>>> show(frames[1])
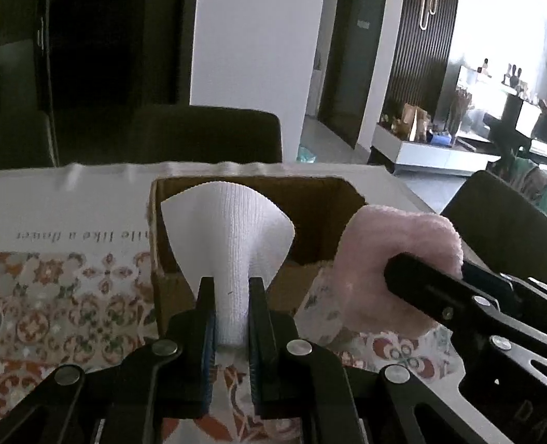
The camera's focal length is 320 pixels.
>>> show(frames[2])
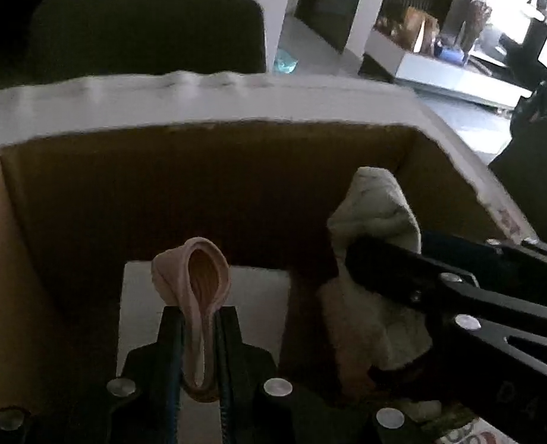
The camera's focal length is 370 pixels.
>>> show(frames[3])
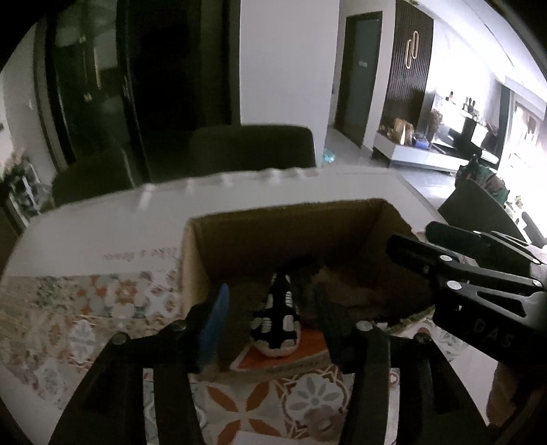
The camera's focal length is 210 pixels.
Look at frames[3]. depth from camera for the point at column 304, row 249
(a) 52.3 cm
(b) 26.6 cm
b
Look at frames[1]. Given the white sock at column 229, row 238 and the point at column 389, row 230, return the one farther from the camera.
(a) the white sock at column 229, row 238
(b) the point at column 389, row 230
b
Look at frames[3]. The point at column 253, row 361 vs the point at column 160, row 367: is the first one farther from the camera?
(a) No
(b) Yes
b
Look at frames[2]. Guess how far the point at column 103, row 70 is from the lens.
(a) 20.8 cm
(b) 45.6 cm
b
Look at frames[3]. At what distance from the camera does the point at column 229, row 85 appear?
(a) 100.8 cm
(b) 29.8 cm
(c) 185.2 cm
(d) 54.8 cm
a
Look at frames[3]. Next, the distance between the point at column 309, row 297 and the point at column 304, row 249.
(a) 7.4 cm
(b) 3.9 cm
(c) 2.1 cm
a
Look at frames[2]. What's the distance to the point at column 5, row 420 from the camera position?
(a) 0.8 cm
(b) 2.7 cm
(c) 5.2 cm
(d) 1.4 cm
c
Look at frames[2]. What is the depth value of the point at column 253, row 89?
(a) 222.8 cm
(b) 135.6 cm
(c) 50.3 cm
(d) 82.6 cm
c
